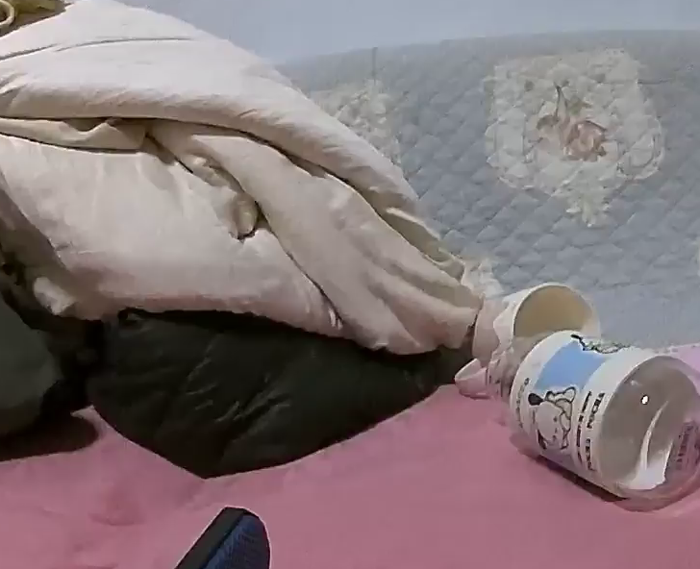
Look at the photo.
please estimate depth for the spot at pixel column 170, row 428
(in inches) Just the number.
14.8
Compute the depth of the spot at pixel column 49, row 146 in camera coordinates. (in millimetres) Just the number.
387
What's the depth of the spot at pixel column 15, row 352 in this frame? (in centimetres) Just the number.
36.6
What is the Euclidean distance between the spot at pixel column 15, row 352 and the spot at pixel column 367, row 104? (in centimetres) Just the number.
46.9
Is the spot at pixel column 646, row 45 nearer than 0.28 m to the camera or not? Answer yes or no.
No
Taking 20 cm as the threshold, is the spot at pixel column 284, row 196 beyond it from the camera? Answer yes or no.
Yes
